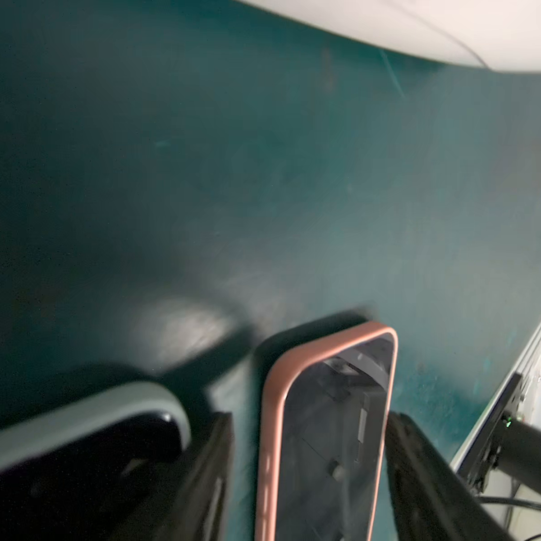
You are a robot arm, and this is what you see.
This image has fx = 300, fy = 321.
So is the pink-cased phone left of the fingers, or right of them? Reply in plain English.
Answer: To grasp the pink-cased phone, the jaws have to slide right.
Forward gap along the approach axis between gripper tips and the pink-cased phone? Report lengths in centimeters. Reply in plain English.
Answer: The approach-axis offset between the TCP and the pink-cased phone is 3.1 centimetres.
